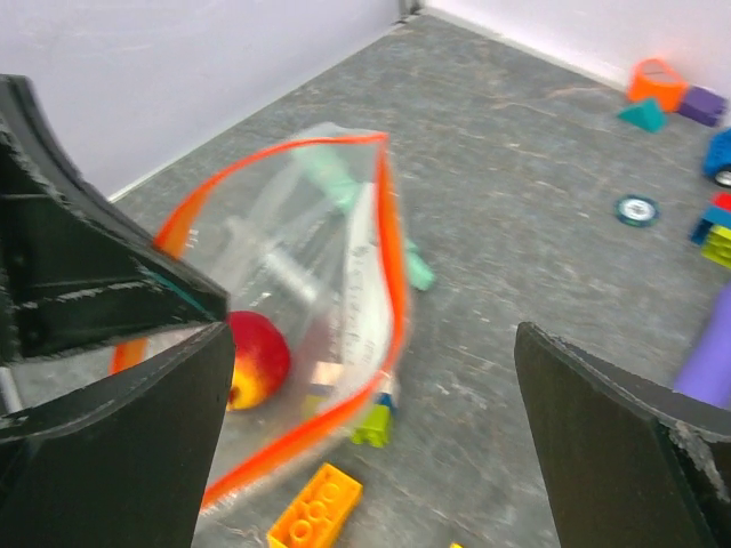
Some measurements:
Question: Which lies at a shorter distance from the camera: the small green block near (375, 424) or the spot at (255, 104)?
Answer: the small green block near (375, 424)

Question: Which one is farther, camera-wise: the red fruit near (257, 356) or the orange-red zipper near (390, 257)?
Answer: the red fruit

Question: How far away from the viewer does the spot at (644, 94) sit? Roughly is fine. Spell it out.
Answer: fifty-four centimetres

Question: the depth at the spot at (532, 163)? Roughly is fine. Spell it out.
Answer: fifty-three centimetres

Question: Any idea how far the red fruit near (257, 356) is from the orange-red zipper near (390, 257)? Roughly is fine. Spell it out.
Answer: eighteen centimetres

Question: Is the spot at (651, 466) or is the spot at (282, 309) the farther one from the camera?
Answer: the spot at (282, 309)

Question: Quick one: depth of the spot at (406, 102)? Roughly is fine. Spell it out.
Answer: sixty-three centimetres

